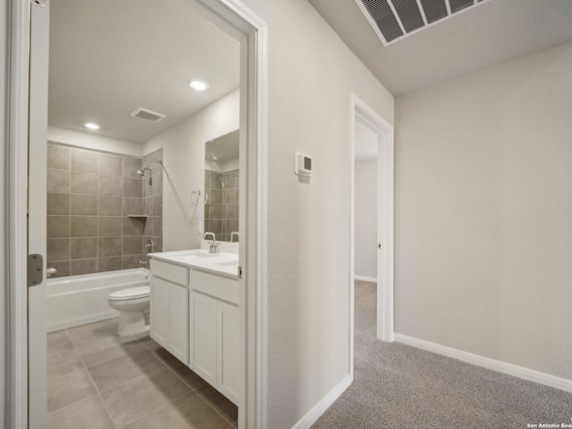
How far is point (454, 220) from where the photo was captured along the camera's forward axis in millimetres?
2141

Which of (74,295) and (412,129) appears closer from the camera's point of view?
(412,129)

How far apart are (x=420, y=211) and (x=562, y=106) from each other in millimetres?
1172

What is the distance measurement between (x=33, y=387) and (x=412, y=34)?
2.44 metres

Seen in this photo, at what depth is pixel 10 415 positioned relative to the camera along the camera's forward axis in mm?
593

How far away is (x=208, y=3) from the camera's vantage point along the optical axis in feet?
3.34

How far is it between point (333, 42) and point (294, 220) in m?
1.23

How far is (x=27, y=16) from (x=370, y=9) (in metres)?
1.55

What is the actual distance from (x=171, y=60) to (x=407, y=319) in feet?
10.2

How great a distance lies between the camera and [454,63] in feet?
6.40

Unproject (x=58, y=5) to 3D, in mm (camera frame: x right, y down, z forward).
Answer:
(-1346, -1241, 1512)

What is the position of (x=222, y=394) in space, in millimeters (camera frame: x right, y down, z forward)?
(-414, 1183, 1647)

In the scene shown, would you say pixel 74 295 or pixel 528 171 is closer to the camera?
pixel 528 171

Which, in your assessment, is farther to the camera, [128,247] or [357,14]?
[128,247]

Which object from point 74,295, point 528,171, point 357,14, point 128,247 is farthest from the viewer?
point 128,247

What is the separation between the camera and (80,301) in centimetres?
309

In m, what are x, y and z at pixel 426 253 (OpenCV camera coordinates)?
(1.32, 0.37, 2.29)

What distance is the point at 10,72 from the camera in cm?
60

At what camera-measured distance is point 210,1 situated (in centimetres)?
101

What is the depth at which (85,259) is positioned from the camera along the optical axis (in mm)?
3551

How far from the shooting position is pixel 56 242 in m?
3.37

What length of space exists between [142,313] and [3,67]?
273cm

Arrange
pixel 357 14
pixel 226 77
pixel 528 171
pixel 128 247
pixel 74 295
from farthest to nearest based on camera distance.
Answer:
1. pixel 128 247
2. pixel 74 295
3. pixel 226 77
4. pixel 528 171
5. pixel 357 14
